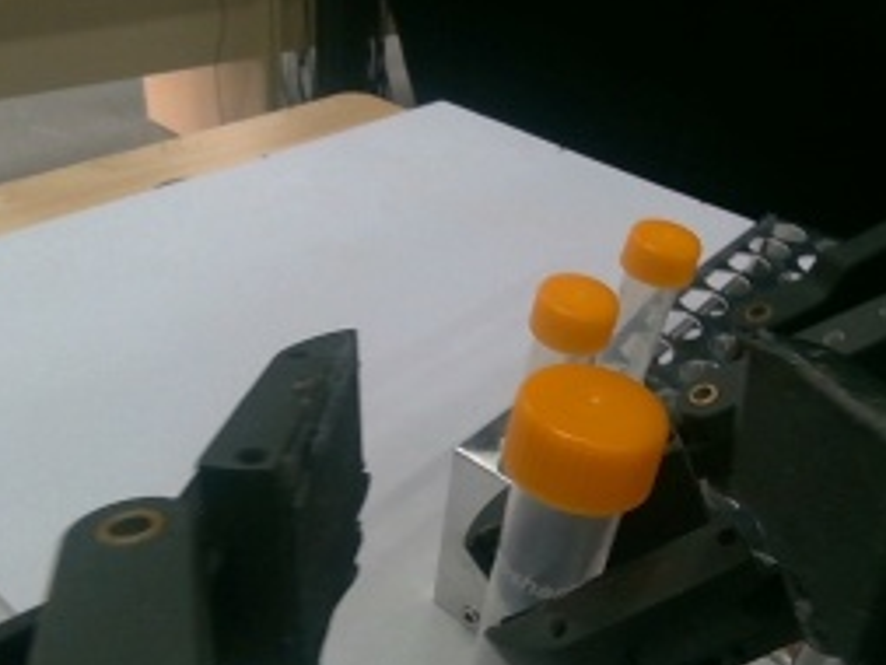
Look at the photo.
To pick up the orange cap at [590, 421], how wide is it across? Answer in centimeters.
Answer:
The true width of the orange cap at [590, 421] is 2.0 centimeters.
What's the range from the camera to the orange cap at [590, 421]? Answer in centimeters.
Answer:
The orange cap at [590, 421] has a depth from the camera of 10.1 centimeters.
